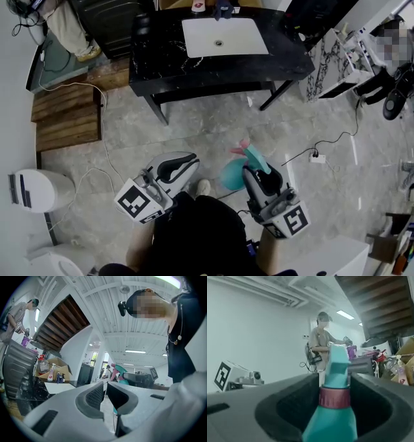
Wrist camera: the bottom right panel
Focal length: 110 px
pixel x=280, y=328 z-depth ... 2.27 m
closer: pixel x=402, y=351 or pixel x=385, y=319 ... pixel x=402, y=351
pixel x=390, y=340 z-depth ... 2.16 m
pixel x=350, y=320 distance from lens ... 4.09 m
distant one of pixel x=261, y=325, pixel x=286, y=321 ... pixel x=286, y=321
